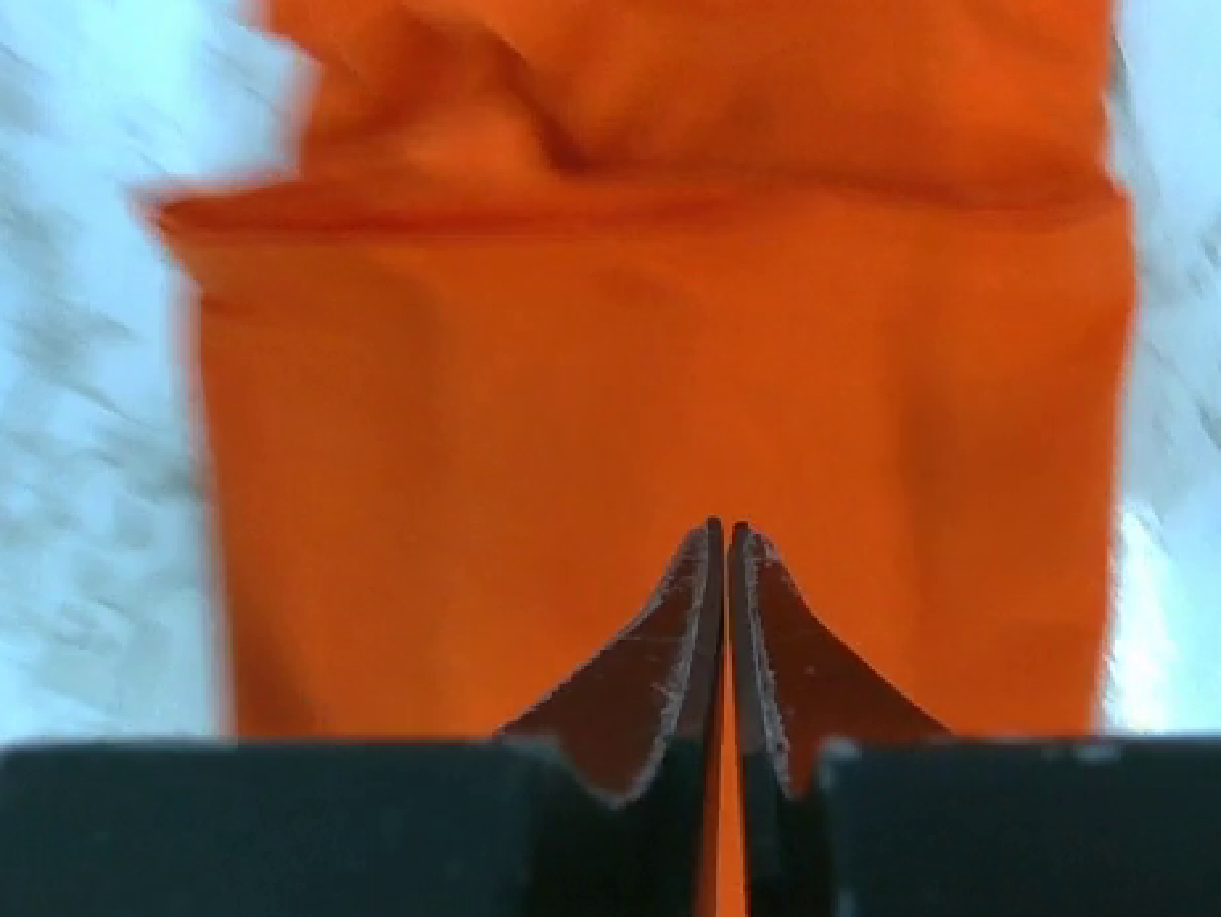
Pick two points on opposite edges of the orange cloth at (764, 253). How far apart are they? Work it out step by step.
Real span ≈ 20.5 cm
Endpoints: (178, 253), (1129, 253)
Span in pixels = 1129 - 178 = 951 px
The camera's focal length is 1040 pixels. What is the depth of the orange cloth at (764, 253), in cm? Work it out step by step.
Depth = focal length × real span / span in pixels = 1040 × 20.5 / 951 = 22.4 cm
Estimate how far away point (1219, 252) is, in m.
0.207
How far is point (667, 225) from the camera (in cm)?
21.0
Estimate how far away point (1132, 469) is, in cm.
21.2
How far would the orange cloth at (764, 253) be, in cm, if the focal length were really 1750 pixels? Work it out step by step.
Depth = focal length × real span / span in pixels = 1750 × 20.5 / 951 = 37.7 cm
